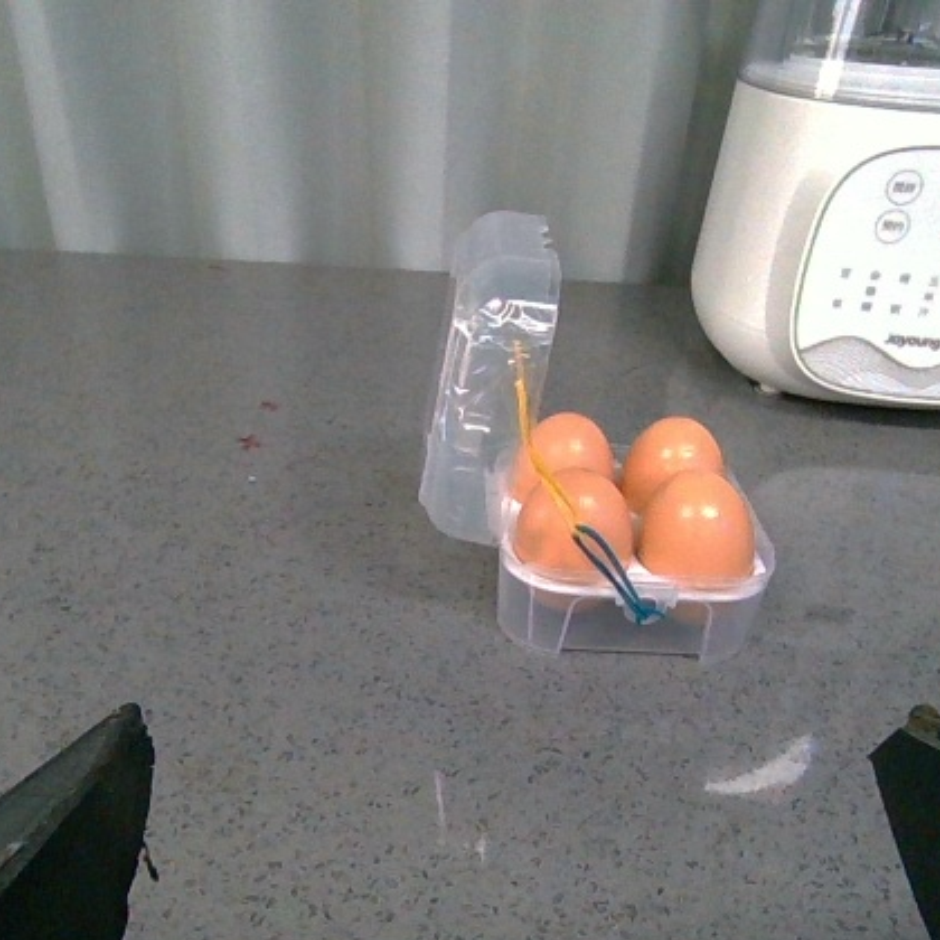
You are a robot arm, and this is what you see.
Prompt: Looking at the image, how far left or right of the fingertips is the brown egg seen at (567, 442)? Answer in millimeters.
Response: Right: 42 mm.

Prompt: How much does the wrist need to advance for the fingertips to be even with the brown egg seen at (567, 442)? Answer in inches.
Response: About 9.5 in.

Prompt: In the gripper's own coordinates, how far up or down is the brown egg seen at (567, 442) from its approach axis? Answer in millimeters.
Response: Down: 66 mm.

